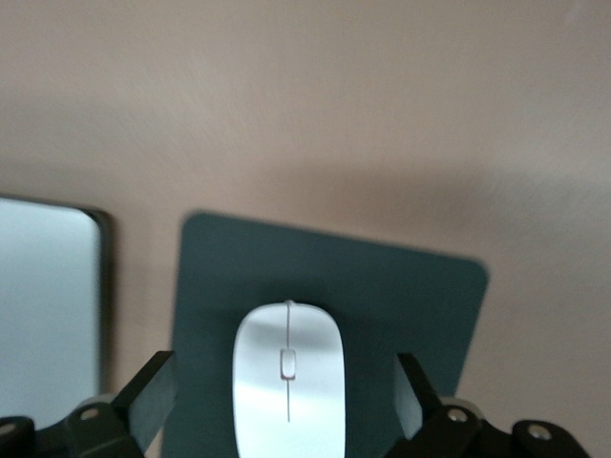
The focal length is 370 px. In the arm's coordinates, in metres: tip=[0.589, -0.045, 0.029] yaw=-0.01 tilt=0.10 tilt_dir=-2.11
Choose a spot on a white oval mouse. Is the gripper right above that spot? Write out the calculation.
White oval mouse: at (289, 405)
Going straight down, the gripper lands at: (289, 353)
Error right in the picture ≈ 0.000 m
Error up in the picture ≈ -0.025 m
Picture right, in the arm's axes = (cos(yaw), sin(yaw)) = (cos(-0.01), sin(-0.01)) = (1.000, -0.010)
Picture up, in the arm's axes = (-sin(yaw), cos(yaw)) = (0.010, 1.000)
Move = error right * picture right + error up * picture up = 0.000 * (1.000, -0.010) + (-0.025) * (0.010, 1.000) = (0.000, -0.025) m
New position = tip + move = (0.589, -0.045) + (0.000, -0.025) = (0.589, -0.070) m
Distance to move = sqrt(0.000^2 + (-0.025)^2) = 0.025 m
Lined up (within 0.02 m)? 0.025 >= 0.02, so no
